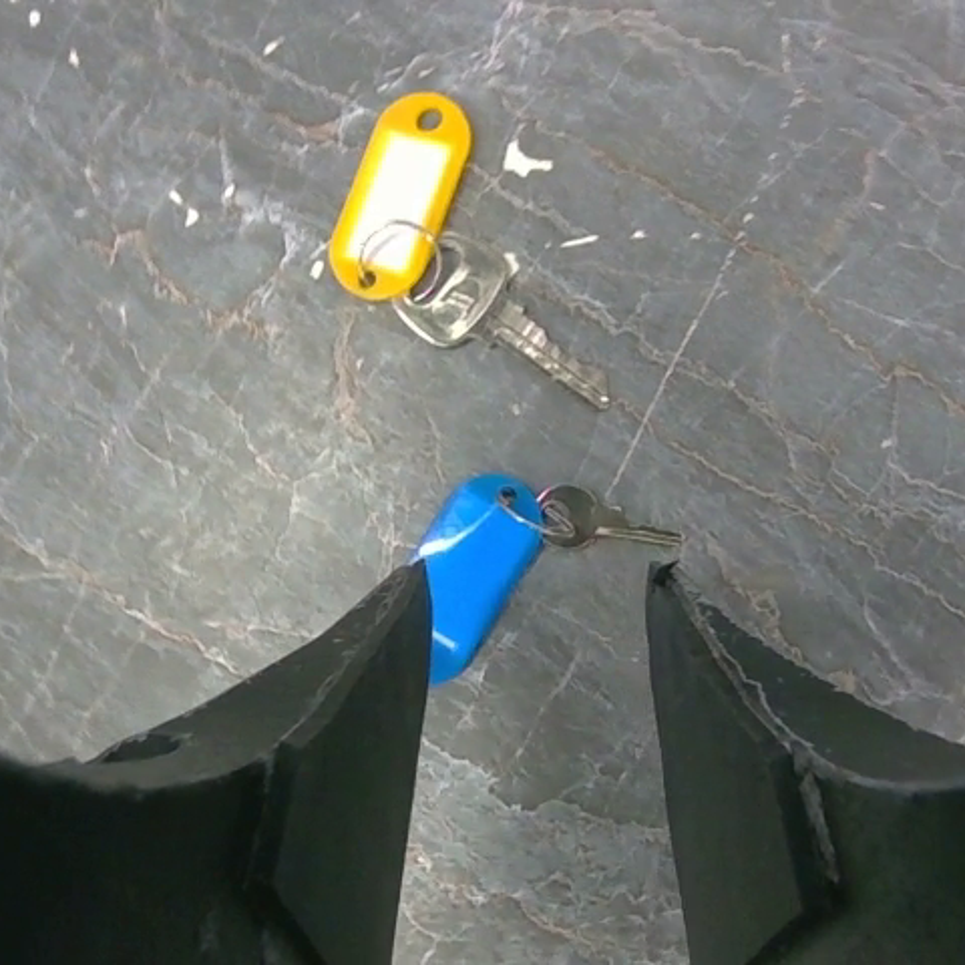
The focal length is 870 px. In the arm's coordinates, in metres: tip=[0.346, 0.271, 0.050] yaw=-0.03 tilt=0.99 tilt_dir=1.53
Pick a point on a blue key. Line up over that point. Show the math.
Blue key: at (477, 547)
Where the gripper would land: (537, 581)
Error right in the picture ≈ -0.012 m
Error up in the picture ≈ 0.008 m
Picture right, in the arm's axes = (cos(yaw), sin(yaw)) = (cos(-0.03), sin(-0.03)) = (1.000, -0.030)
Picture up, in the arm's axes = (-sin(yaw), cos(yaw)) = (0.030, 1.000)
Move = error right × picture right + error up × picture up = -0.012 × (1.000, -0.030) + 0.008 × (0.030, 1.000) = (-0.012, 0.008) m
New position = tip + move = (0.346, 0.271) + (-0.012, 0.008) = (0.334, 0.279) m
Distance to move = √((-0.012)² + 0.008²) = 0.014 m
Lined up before moving (within 0.02 m)? 0.014 < 0.02, so yes
